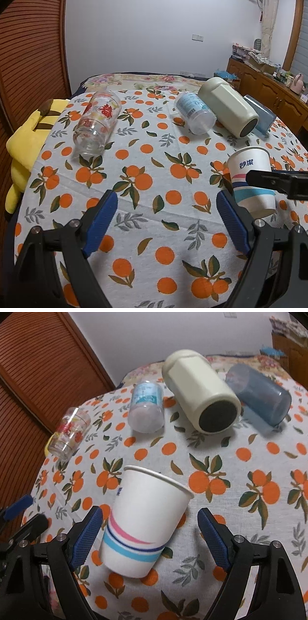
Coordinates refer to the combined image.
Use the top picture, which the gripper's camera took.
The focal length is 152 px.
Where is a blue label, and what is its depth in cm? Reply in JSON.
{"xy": [194, 111], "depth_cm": 26.0}
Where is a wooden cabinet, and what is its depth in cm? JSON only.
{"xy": [280, 99], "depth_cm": 120.4}
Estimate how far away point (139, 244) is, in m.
0.14
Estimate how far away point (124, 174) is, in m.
0.20
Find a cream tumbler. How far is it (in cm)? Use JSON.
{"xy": [228, 109], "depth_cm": 27.6}
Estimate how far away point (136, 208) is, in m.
0.17
